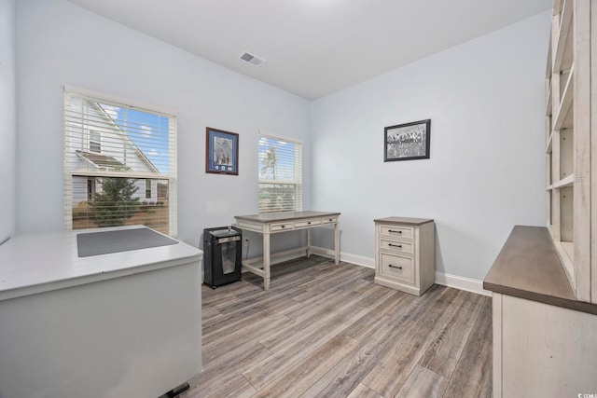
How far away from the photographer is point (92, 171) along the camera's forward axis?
2256mm

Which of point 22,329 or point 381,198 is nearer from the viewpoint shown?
point 22,329

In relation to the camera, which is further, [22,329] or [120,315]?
[120,315]

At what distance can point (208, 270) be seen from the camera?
2.85 m

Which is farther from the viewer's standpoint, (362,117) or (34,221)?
(362,117)

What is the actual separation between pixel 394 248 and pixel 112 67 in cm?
359

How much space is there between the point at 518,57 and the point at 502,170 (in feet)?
3.75

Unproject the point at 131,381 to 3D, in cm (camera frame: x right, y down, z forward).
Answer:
(-78, 85, 110)

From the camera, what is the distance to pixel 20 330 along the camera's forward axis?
0.86 meters

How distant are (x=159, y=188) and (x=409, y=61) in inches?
139

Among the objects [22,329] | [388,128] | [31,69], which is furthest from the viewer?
[388,128]

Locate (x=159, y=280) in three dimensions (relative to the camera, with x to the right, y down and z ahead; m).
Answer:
(-0.69, 0.40, 1.17)

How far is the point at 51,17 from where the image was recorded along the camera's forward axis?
2.06 meters

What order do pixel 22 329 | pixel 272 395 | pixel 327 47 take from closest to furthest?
1. pixel 22 329
2. pixel 272 395
3. pixel 327 47

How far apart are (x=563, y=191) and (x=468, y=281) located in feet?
5.11

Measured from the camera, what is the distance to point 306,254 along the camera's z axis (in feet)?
13.8

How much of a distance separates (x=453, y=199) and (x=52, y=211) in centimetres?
409

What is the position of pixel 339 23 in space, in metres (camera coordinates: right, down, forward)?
(0.41, -1.78, 2.39)

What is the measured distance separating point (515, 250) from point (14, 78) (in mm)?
3816

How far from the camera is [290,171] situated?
4.19 m

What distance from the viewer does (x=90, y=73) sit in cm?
225

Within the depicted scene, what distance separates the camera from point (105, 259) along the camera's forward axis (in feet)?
3.84

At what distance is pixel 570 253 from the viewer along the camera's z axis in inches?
46.5
